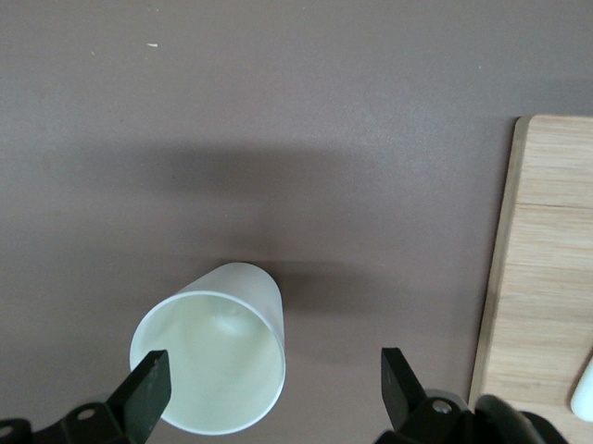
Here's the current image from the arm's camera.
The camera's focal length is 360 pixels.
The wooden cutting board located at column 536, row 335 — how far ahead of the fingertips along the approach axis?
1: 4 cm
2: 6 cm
2
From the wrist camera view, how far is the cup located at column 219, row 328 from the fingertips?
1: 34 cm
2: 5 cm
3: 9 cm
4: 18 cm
3
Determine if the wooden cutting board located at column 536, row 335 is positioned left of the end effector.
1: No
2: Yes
1
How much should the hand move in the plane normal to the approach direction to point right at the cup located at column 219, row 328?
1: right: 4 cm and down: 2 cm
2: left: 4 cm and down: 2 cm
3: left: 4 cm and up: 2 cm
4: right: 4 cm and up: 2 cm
2
